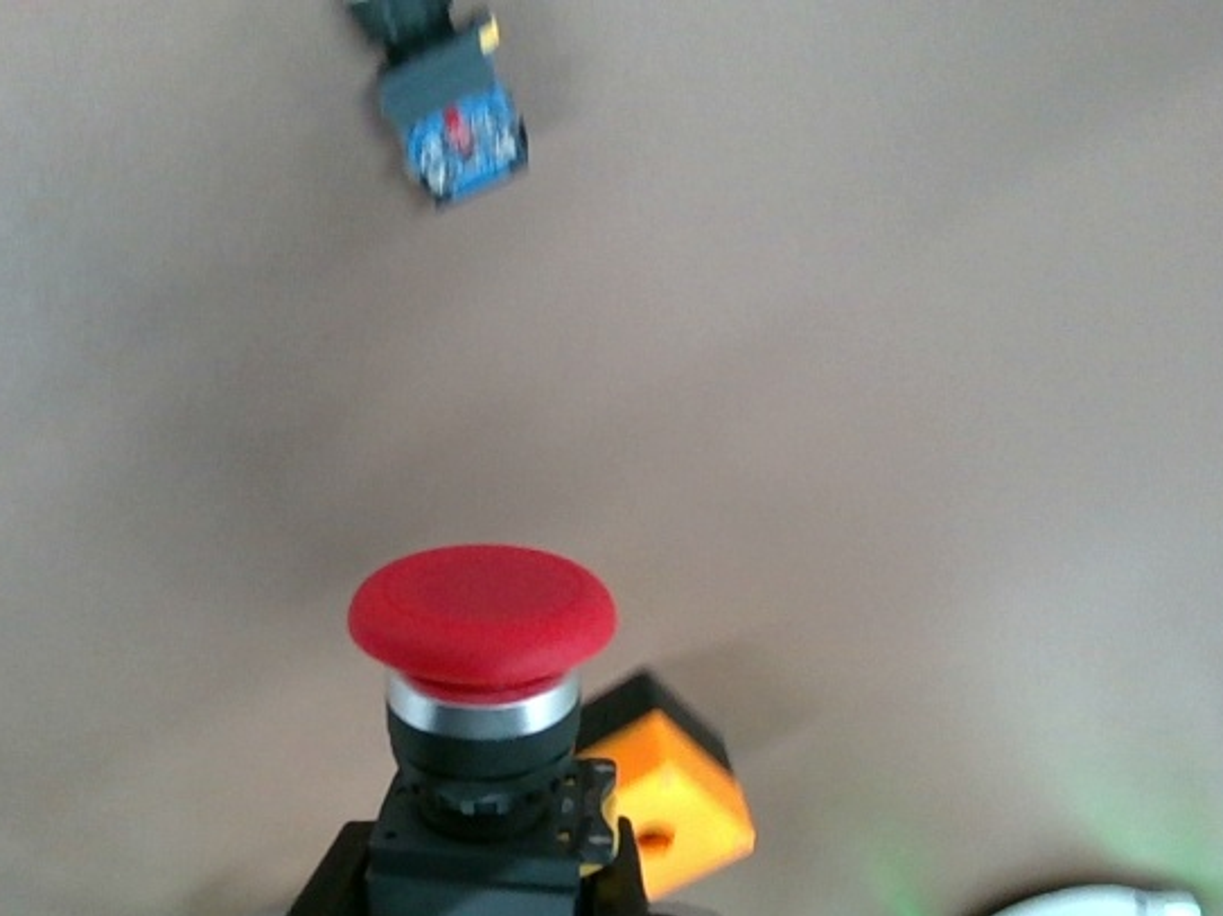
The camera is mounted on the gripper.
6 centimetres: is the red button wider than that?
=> No
